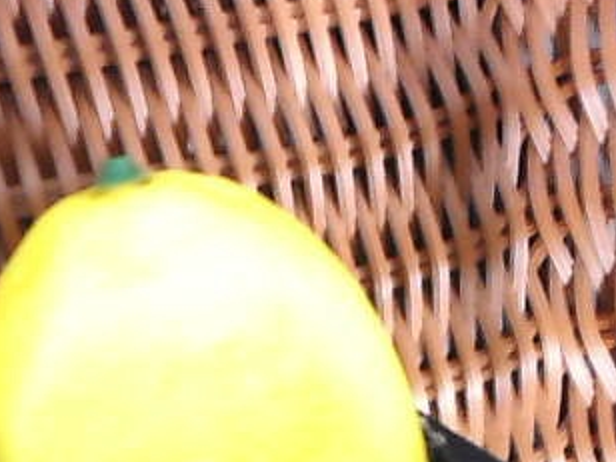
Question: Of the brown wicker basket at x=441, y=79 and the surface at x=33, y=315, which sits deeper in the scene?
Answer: The brown wicker basket at x=441, y=79.

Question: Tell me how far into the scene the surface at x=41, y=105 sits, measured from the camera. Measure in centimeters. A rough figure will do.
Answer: 14 centimeters.

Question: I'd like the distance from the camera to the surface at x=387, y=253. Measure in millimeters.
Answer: 164 millimeters.

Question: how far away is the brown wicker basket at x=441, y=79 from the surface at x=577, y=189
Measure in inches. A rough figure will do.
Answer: 1 inch.

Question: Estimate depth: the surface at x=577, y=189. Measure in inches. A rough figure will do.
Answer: 6 inches.

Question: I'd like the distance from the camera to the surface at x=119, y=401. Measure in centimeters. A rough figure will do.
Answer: 10 centimeters.

